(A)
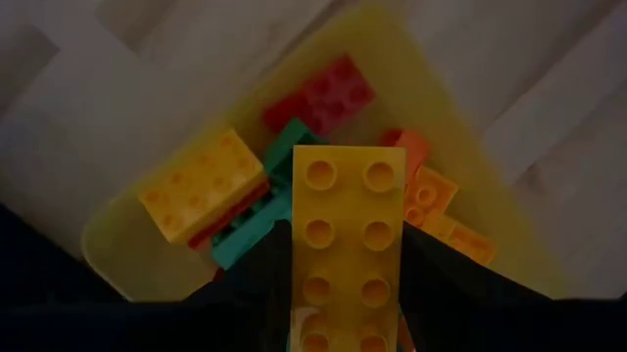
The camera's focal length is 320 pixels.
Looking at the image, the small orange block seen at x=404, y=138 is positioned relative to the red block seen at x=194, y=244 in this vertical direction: up.
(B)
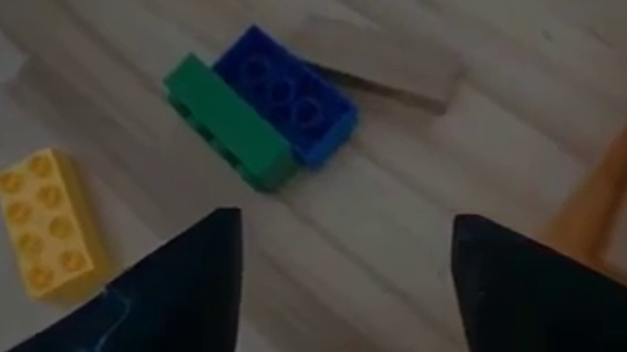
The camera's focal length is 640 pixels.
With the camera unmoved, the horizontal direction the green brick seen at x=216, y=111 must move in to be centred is right.
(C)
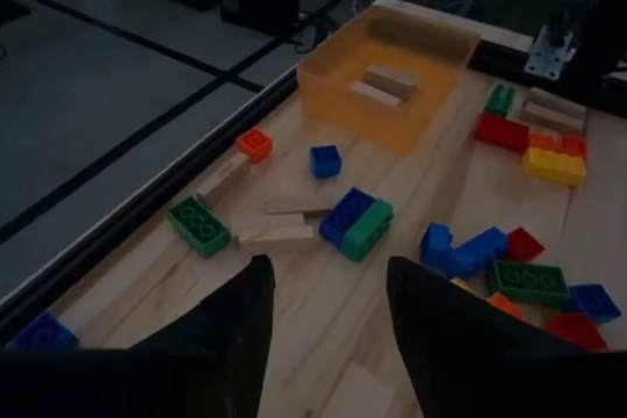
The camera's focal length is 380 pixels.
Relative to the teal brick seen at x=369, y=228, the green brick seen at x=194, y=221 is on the left in the image.
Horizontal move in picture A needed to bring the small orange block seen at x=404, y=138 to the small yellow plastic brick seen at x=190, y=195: left.
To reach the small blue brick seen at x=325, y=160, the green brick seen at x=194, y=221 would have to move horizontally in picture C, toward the right.
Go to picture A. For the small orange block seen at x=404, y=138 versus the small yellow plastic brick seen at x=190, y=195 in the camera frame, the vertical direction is up.
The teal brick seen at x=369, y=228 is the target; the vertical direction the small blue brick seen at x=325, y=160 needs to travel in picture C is down.
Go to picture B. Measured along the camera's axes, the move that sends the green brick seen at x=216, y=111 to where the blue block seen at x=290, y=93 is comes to 3.2 cm right, 0.8 cm up and 0.7 cm forward.
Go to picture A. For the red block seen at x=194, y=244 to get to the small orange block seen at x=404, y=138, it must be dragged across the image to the right.
